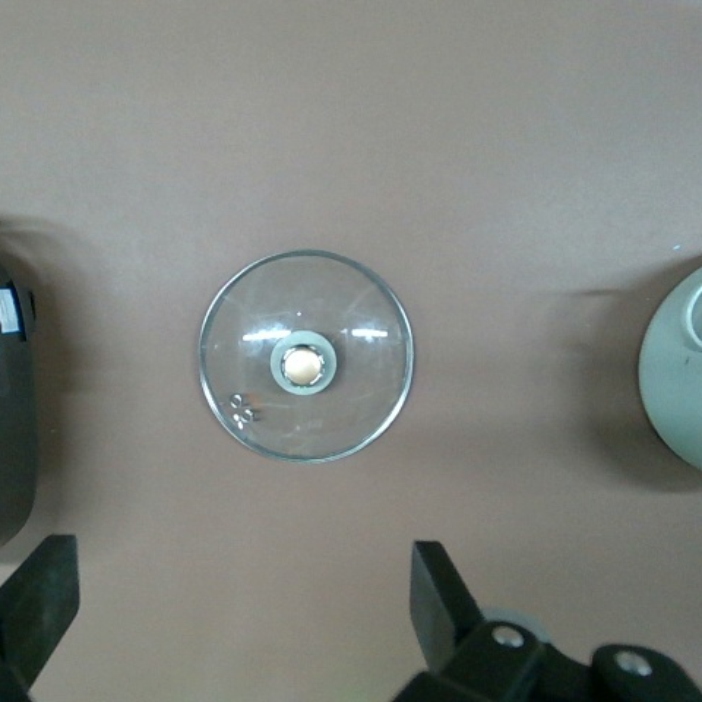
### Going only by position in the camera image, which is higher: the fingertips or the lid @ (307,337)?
In the camera image, the lid @ (307,337) appears higher than the fingertips.

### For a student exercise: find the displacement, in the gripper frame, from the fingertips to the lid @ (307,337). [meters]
0.038 meters right, 0.045 meters up and 0.436 meters forward in the gripper frame.

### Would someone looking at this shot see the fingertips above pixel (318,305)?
No.

